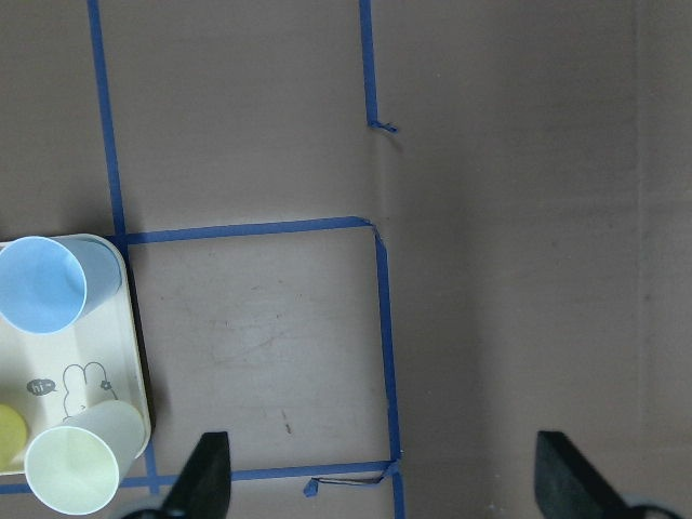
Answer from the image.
**Question:** How far does the arm still need to advance before the fingertips are even with the cup at x=78, y=462?
a) 45.9 cm
b) 27.9 cm
**Answer:** b

**Question:** Say the move that gets the fingers lined up with the cup at x=78, y=462.
a) 26.2 cm to the left / 15.9 cm down
b) 26.2 cm to the right / 15.9 cm down
c) 26.2 cm to the right / 15.9 cm up
d) 26.2 cm to the left / 15.9 cm up
**Answer:** a

